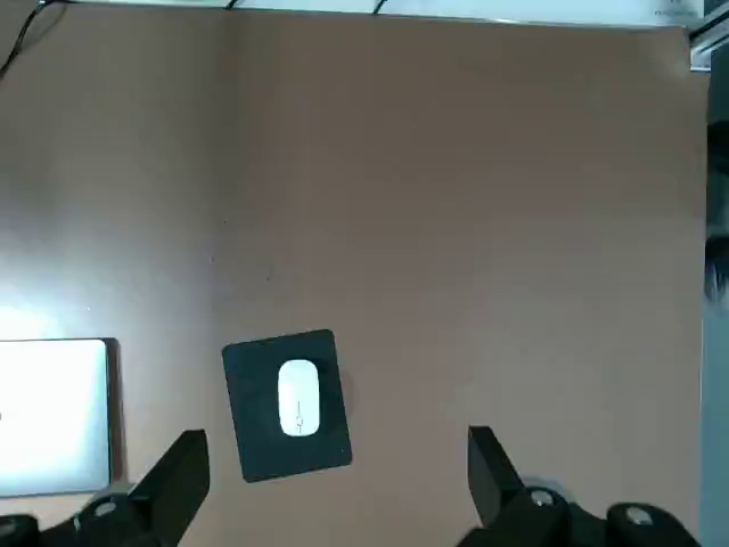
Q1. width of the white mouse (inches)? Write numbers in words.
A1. two inches

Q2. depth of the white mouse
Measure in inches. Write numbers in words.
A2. twenty-four inches

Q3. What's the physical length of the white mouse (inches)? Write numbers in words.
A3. four inches

